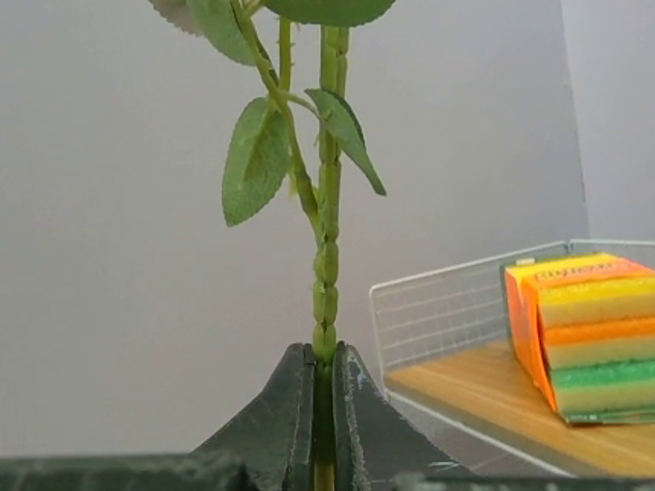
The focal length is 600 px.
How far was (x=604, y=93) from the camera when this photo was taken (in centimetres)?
52.8

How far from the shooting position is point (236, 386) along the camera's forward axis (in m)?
0.451

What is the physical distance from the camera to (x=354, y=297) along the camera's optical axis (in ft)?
1.579

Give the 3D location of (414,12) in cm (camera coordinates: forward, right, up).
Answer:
(49.9, 7.1, 18.9)

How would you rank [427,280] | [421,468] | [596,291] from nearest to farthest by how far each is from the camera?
[421,468], [596,291], [427,280]

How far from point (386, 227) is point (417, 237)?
0.030m

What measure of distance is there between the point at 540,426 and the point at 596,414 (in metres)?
0.030

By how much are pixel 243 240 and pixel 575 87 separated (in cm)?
34.1

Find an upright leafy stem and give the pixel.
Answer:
(324, 262)

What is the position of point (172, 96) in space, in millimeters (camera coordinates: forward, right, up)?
(430, -110, 105)

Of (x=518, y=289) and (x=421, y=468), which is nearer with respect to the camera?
(x=421, y=468)

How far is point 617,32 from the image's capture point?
0.504 metres

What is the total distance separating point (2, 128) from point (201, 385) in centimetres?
22.1

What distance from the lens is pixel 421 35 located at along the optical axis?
1.647 feet

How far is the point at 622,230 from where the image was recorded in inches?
21.03

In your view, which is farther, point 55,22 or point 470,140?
point 470,140

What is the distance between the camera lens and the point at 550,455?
28.9 cm

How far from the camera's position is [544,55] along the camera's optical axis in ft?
1.803
